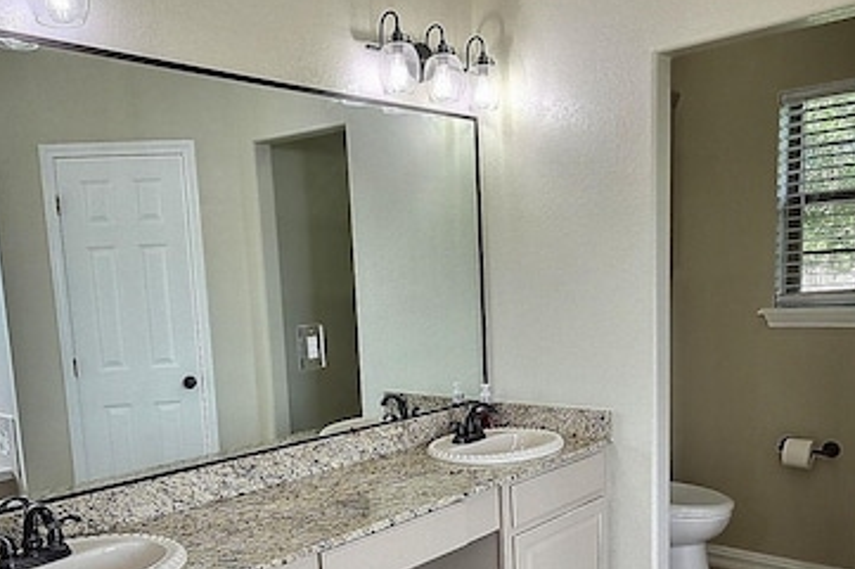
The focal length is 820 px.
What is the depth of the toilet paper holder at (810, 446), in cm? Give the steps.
Opposite edges: (777, 444), (840, 452)
Physical size ≈ 26.5 cm
Apparent size = √((840 − 777)² + (452 − 444)²) = 64 px
Distance from the camera = focal length × physical size / apparent size = 820 × 26.5 / 64 = 339.5 cm
